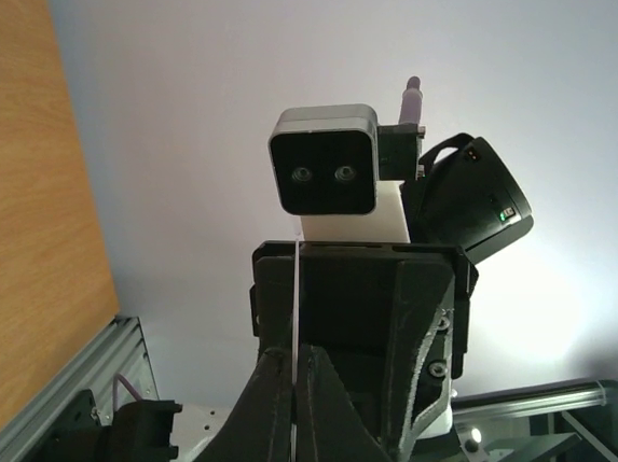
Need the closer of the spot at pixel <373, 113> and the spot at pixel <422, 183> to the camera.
the spot at pixel <373, 113>
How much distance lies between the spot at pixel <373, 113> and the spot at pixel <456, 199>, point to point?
11cm
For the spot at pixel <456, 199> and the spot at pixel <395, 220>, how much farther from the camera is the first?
6cm
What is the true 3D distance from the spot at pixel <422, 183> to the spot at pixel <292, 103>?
49cm
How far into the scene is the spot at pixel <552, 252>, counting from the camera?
77cm
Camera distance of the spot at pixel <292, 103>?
70cm
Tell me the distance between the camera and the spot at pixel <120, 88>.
68cm
